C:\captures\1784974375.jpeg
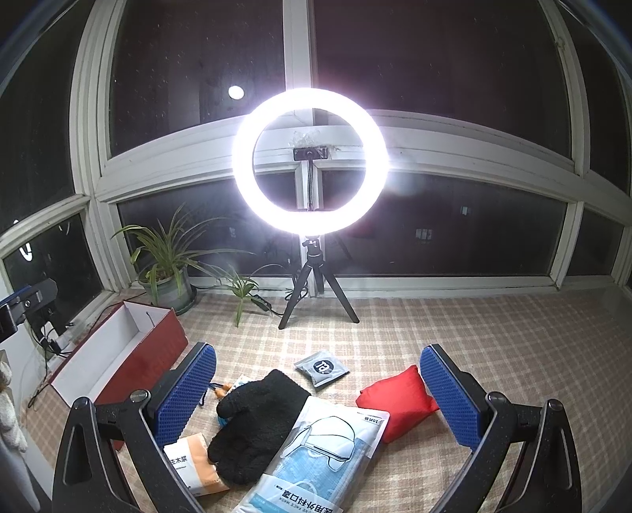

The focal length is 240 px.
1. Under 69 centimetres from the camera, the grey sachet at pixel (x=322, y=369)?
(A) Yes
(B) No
A
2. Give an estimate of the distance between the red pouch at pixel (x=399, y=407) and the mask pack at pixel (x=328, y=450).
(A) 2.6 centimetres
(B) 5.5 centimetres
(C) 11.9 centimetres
C
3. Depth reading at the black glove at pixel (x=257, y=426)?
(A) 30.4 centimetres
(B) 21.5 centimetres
A
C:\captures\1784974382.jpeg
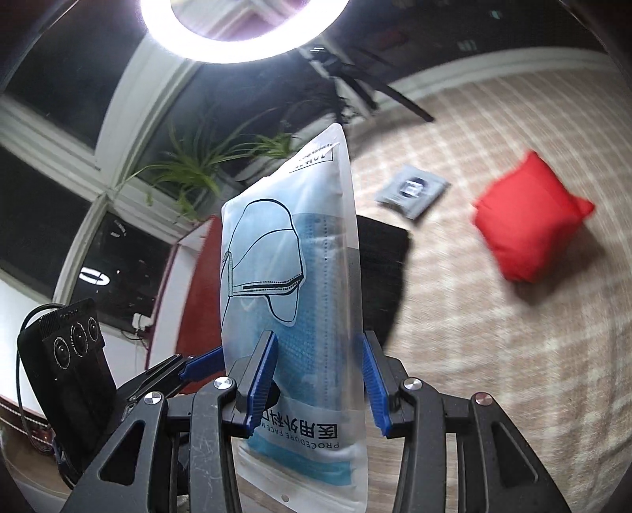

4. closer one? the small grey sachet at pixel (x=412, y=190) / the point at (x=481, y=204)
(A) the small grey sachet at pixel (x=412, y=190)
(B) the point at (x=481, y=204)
B
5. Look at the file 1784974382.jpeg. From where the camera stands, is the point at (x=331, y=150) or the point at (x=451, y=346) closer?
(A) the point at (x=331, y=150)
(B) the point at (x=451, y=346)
A
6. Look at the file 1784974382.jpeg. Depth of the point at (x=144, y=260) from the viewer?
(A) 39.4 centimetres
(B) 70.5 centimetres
B
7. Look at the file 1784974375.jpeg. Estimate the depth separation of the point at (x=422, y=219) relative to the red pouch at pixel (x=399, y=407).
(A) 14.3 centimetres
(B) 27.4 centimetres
B
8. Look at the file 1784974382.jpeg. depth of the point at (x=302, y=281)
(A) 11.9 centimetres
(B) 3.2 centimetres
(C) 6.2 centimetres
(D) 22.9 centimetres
A
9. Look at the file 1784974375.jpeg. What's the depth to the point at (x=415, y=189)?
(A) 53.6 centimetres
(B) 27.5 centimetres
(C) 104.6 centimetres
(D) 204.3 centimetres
A
